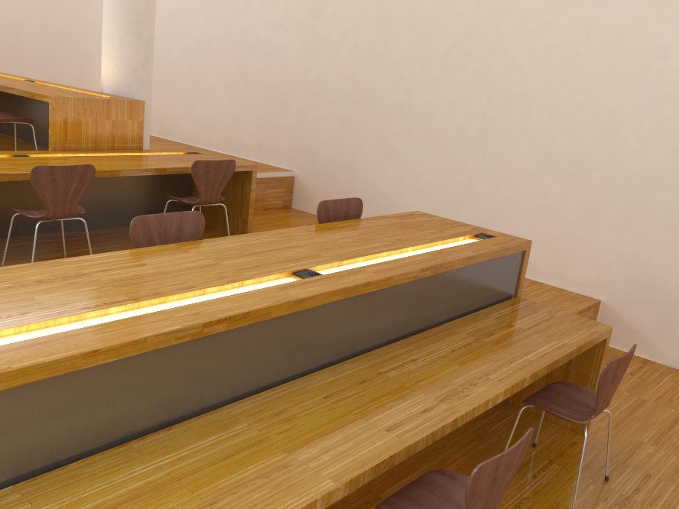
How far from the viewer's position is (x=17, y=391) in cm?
163

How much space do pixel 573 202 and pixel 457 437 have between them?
234cm

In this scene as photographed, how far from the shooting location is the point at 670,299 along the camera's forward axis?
15.3ft

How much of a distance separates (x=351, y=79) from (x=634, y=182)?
2.65 m

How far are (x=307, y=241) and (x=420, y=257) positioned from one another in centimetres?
52

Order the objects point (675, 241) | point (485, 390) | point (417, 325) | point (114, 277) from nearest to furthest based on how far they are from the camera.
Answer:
1. point (114, 277)
2. point (485, 390)
3. point (417, 325)
4. point (675, 241)

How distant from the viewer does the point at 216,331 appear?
6.81ft

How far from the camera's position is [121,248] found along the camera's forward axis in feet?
15.7

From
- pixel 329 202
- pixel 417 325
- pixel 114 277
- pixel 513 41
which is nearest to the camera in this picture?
pixel 114 277

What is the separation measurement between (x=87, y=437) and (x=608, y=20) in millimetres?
4354

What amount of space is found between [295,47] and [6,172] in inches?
136

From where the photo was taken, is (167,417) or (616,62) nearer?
(167,417)

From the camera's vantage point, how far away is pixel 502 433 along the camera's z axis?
3.49 meters

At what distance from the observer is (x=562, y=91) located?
4946 mm

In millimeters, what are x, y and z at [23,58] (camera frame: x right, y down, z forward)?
(-3784, -2347, 8010)

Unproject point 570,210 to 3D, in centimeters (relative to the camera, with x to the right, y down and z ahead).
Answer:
(170, -32, 502)

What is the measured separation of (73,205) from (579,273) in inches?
139

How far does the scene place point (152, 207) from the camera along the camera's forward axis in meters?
5.52

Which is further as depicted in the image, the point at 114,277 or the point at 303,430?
the point at 114,277

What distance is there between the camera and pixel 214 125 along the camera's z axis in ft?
24.5

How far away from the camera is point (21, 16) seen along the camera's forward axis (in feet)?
25.8

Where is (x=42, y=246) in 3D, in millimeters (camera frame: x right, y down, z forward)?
(-2028, -55, 4583)

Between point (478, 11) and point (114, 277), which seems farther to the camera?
point (478, 11)
